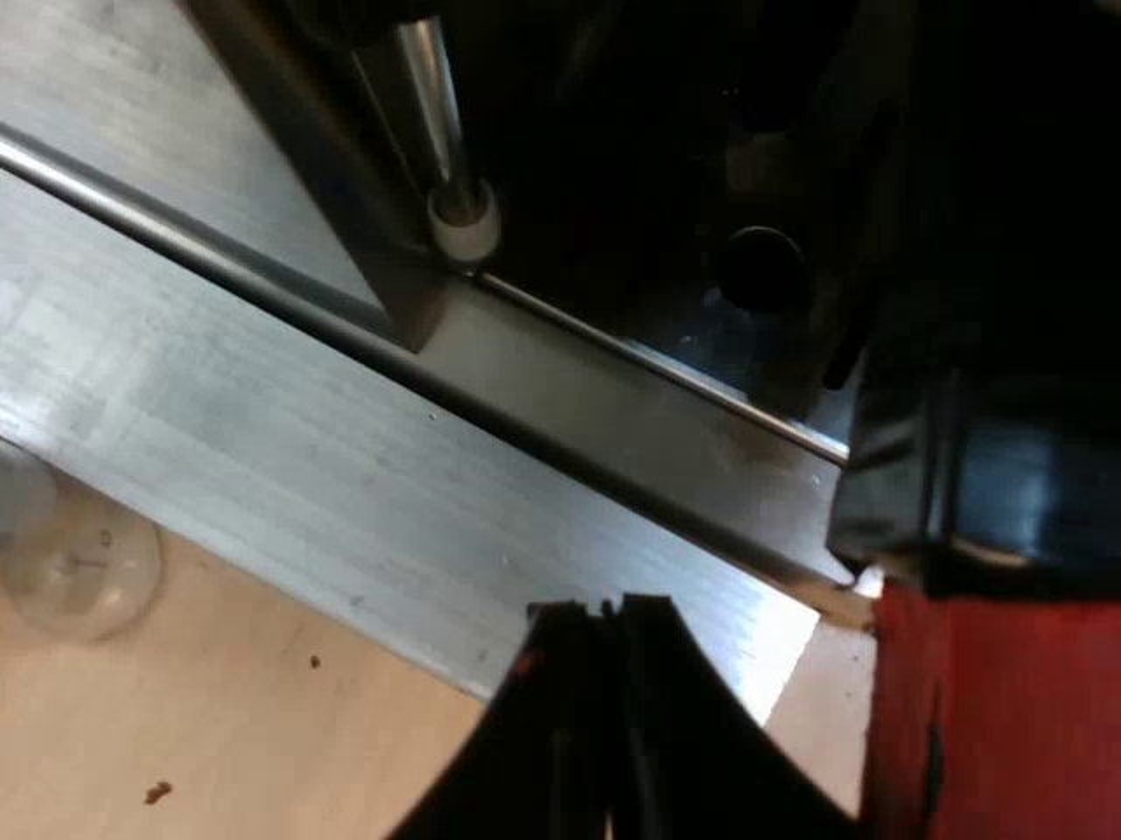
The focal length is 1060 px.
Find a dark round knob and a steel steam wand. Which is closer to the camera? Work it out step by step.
Dark round knob: pixel (762, 266), depth: about 22.6 cm
Steel steam wand: pixel (438, 132), depth: about 15.6 cm
Depths: 15.6 < 22.6
Closer: steel steam wand
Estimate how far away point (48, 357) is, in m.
0.224
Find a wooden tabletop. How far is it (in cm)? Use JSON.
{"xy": [263, 718], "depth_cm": 26.4}
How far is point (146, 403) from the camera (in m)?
0.224
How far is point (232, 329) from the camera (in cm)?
22.6
